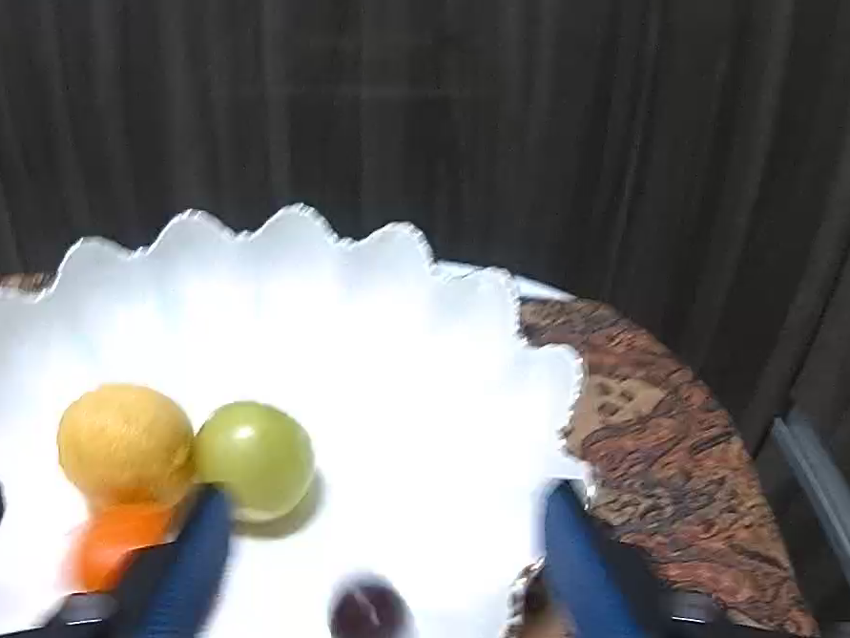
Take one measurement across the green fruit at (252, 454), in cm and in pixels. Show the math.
True span ≈ 4.7 cm
Edges: (214, 412), (297, 504)
Span in the image = sqrt((297 - 214)^2 + (504 - 412)^2) = 124 px
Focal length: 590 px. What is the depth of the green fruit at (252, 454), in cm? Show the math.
Depth = focal length * true span / span in the image = 590 * 4.7 / 124 = 22.4 cm
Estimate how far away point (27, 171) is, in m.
0.667
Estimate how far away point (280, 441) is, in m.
0.212
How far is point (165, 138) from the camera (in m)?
0.649
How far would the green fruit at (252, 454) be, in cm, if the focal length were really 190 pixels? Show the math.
Depth = focal length * true span / span in the image = 190 * 4.7 / 124 = 7.2 cm
